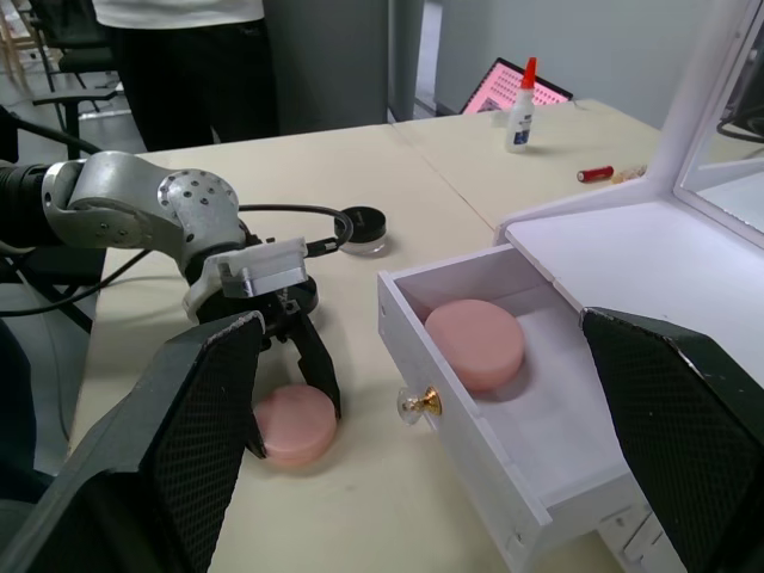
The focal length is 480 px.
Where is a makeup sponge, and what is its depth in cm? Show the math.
Position in the image: (475, 334)
Edge pixels: (455, 301), (508, 381)
Span in the image = √((508 - 455)² + (381 - 301)²) = 96 px
Real span ≈ 5.5 cm
Distance = focal length × real span / span in the image = 480 × 5.5 / 96 = 27.5 cm
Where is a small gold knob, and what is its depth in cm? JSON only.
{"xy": [412, 406], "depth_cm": 22.6}
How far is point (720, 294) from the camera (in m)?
0.245
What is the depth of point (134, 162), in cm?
32.7
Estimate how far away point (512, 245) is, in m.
0.285
